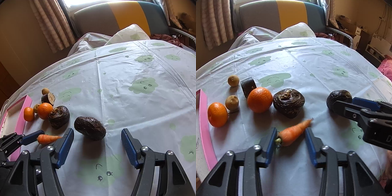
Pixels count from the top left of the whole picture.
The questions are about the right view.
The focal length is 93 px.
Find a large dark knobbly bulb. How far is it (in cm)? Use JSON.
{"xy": [289, 102], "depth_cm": 12.8}
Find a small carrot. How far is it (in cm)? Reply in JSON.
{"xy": [293, 134], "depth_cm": 10.8}
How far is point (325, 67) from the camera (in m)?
0.225
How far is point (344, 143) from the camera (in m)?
0.114
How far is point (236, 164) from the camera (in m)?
0.059
